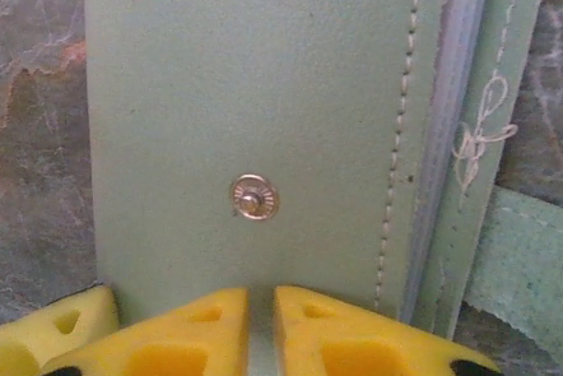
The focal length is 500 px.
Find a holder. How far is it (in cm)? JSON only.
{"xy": [255, 100], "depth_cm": 8.1}
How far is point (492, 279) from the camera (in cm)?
8.3
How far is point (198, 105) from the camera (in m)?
0.086
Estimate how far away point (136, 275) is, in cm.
10.6
